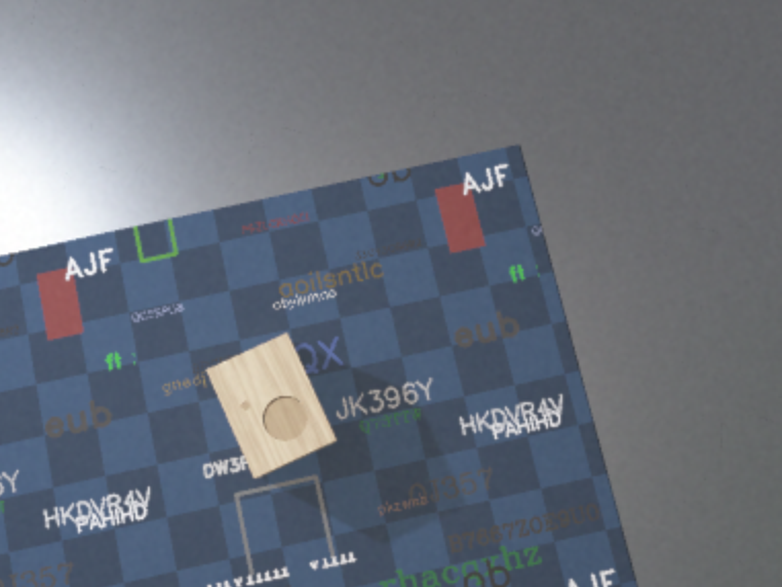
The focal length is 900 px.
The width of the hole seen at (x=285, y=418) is 35 millimeters.
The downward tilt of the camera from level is 79 deg.
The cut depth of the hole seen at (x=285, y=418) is 21 millimeters.
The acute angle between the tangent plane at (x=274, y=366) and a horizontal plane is 0 deg.
